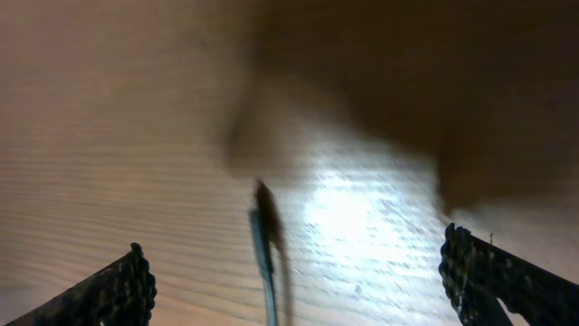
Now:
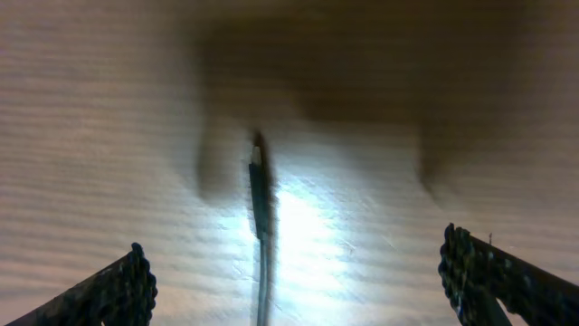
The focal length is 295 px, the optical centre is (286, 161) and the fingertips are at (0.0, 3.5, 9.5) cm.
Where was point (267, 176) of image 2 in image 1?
[272, 220]
